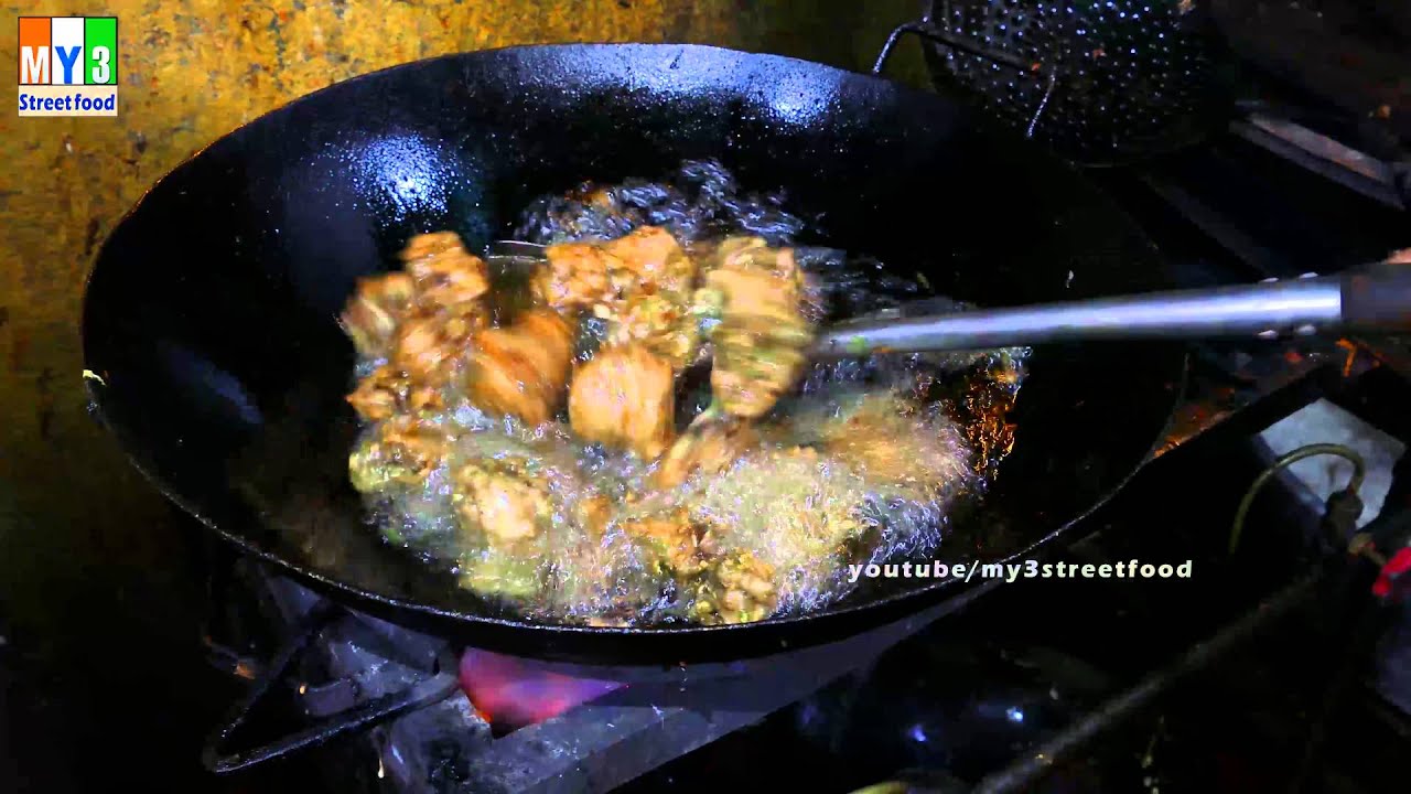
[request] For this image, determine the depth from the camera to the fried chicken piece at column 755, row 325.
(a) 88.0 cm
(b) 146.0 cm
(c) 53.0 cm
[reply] (c)
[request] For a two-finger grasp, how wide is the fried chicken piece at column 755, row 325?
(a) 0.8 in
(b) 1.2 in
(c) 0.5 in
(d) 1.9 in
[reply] (d)
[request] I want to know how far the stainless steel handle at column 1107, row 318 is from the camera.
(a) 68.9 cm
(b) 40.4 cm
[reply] (b)
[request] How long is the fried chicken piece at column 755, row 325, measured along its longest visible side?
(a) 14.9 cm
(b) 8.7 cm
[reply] (b)
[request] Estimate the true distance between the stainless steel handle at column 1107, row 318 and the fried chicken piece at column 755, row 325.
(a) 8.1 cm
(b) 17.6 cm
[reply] (b)
